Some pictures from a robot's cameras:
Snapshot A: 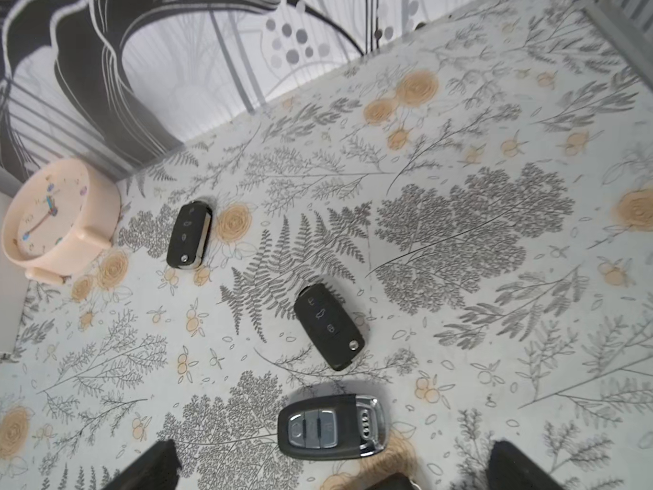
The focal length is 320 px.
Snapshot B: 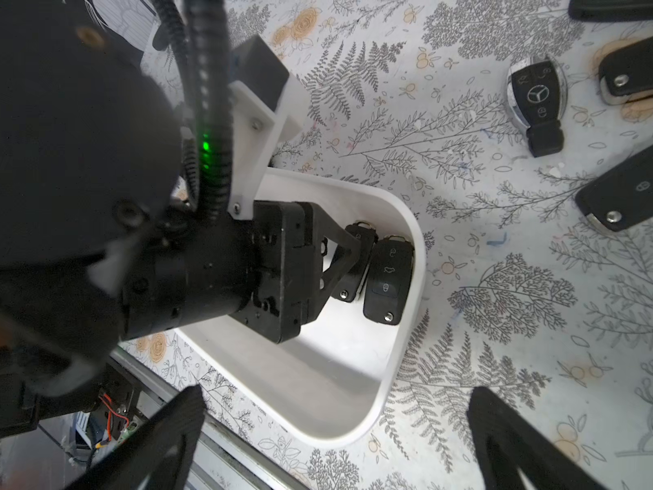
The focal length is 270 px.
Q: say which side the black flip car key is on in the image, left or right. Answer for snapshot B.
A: Right
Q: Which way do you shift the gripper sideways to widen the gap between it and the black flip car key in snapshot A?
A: Right
